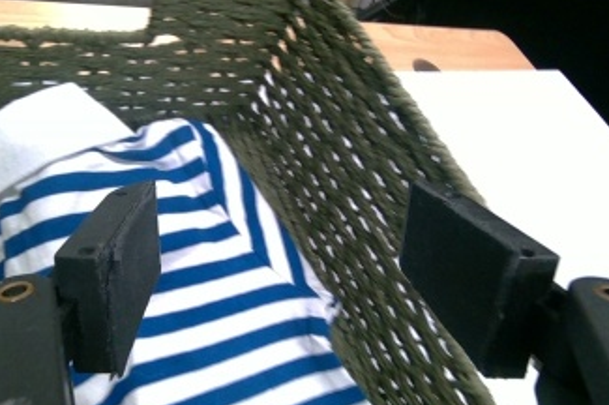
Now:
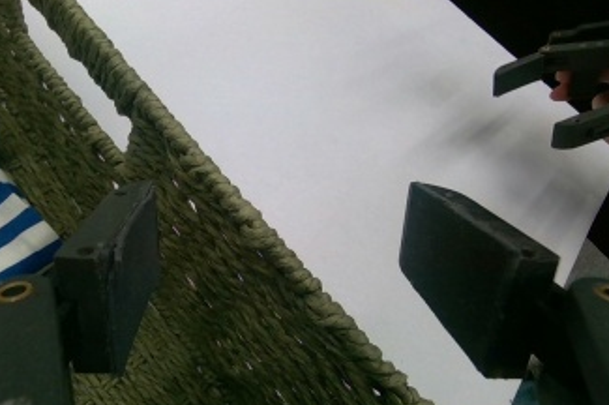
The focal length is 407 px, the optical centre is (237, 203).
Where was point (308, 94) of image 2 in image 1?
hidden
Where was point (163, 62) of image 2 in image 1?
hidden
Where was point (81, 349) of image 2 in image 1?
on the gripper
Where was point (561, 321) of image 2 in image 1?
on the gripper
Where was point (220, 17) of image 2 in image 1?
hidden
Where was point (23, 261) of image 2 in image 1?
out of view
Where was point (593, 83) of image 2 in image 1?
out of view
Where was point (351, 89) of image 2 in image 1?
hidden
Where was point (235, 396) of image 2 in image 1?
out of view
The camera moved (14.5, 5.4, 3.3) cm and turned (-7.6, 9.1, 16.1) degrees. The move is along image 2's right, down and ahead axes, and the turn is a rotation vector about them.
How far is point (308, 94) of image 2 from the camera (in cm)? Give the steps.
Match in image 1: hidden, so can't triangulate
Depth ~ 33.7 cm
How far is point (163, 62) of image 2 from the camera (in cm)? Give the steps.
Match in image 1: hidden, so can't triangulate
Depth ~ 29.8 cm
